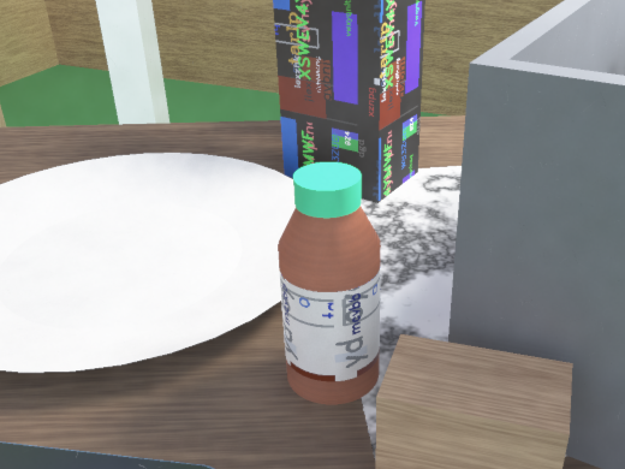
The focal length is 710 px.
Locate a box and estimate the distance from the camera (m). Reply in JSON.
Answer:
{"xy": [350, 43], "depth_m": 0.489}

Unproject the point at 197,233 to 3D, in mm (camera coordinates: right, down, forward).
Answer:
(-80, 0, 497)

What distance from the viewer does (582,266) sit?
267 mm

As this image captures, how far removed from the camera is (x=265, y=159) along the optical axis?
2.023 ft

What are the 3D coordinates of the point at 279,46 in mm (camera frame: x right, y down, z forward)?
(-24, -138, 525)

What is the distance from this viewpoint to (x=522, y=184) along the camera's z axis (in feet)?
0.874

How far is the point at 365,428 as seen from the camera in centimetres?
33.3

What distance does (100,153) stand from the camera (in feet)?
2.101

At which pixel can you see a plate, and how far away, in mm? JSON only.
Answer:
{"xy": [93, 263], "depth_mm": 467}

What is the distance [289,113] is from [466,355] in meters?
0.305

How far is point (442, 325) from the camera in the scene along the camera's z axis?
39.9 centimetres

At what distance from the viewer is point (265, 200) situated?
518 mm

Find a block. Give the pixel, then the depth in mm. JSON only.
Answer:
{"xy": [472, 431], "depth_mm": 263}

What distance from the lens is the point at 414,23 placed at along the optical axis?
1.662 feet

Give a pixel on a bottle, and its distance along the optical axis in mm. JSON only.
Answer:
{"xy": [329, 288], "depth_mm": 313}
